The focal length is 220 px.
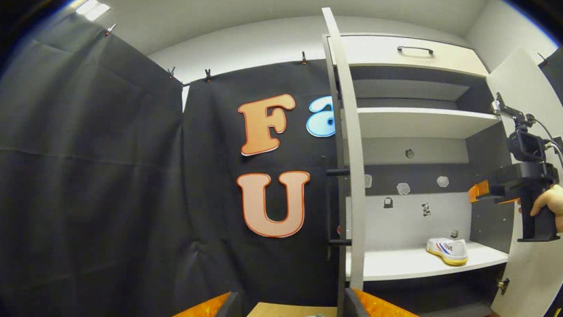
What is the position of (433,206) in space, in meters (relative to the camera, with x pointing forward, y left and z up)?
(0.598, -0.523, -0.165)

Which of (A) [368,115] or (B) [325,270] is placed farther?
(B) [325,270]

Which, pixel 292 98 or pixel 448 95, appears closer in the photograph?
pixel 448 95

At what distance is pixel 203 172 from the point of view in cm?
99.5

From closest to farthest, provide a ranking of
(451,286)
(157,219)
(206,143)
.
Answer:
1. (451,286)
2. (157,219)
3. (206,143)

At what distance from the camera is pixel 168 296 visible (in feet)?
1.999

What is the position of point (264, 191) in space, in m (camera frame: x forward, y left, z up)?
(0.903, 0.074, -0.155)

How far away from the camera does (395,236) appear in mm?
616

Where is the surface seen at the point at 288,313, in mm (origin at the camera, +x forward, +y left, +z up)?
(690, -24, -732)

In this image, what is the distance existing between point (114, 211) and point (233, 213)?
0.524 meters

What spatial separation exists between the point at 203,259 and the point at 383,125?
3.152 feet

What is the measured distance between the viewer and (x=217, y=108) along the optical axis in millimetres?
1058

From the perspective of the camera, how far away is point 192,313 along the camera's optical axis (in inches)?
3.53

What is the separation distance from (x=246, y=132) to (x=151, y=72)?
597 millimetres

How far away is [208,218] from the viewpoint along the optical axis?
36.65 inches

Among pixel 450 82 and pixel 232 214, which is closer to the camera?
pixel 450 82

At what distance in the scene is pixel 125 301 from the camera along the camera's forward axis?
1.419 ft

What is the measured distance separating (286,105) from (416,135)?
1.839ft

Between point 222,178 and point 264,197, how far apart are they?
0.233 meters

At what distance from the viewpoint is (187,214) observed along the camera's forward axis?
922 millimetres

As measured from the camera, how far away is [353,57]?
0.515 m

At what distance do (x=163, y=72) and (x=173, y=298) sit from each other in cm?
119.6

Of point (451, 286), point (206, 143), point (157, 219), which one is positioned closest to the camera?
point (451, 286)
